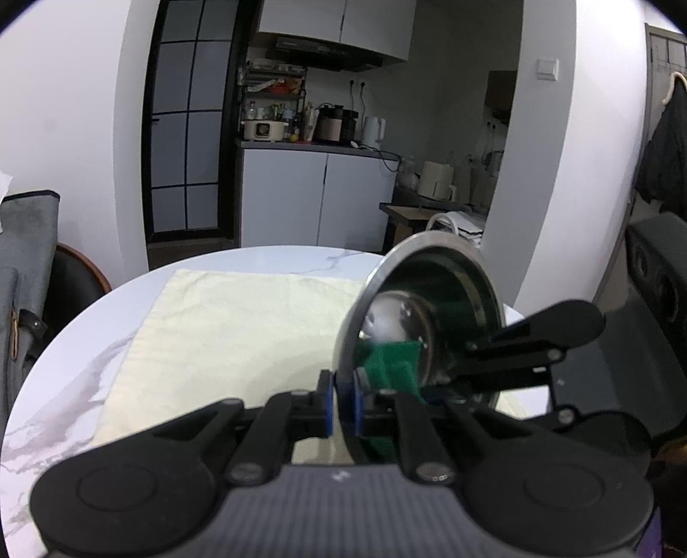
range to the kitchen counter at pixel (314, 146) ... 161.2 centimeters.
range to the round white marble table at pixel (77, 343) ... 21.7 centimeters.
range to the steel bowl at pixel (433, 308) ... 21.2 centimeters.
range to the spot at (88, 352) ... 21.2 centimeters.
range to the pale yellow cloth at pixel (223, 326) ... 27.7 centimeters.
